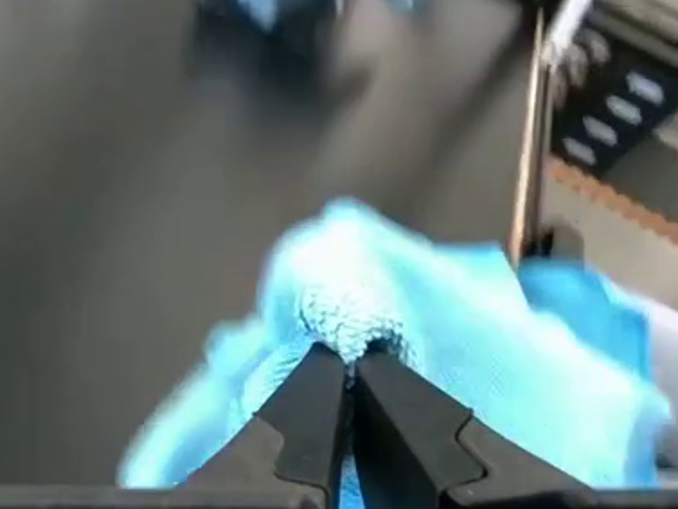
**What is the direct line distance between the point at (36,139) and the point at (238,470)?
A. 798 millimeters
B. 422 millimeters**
B. 422 millimeters

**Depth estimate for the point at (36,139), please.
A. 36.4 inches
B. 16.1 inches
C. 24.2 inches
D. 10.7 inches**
B. 16.1 inches

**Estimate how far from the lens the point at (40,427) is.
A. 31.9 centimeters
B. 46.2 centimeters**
A. 31.9 centimeters

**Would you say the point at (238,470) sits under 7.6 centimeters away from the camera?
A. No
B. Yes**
B. Yes

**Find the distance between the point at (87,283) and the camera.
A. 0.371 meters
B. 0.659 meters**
A. 0.371 meters

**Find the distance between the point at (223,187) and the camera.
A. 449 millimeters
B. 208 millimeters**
A. 449 millimeters

